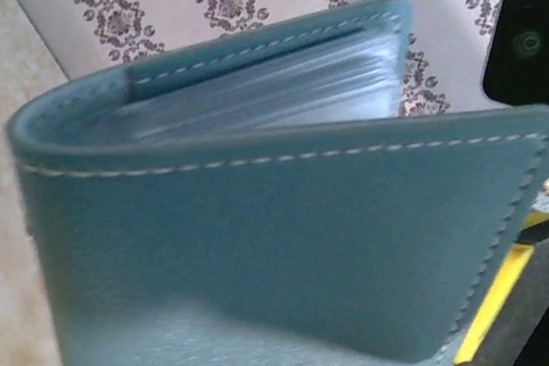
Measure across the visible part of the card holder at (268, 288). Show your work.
True size ~ 6.5 cm
Edges: (56, 330), (526, 215)
Size in the image = sqrt((526 - 56)**2 + (330 - 215)**2) = 484 px
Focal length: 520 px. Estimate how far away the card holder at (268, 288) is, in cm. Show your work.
Distance from the camera = focal length * true size / size in the image = 520 * 6.5 / 484 = 7.0 cm
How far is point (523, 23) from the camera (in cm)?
16.2
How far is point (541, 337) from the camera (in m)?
0.16
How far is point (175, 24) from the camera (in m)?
0.66
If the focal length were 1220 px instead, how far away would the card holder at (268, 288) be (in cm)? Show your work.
Distance from the camera = focal length * true size / size in the image = 1220 * 6.5 / 484 = 16.4 cm
